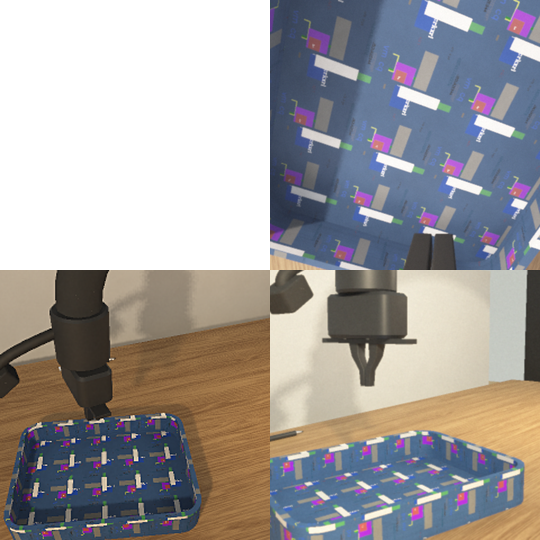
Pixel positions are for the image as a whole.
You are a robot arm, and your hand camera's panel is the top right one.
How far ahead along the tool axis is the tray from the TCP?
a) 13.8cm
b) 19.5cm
a
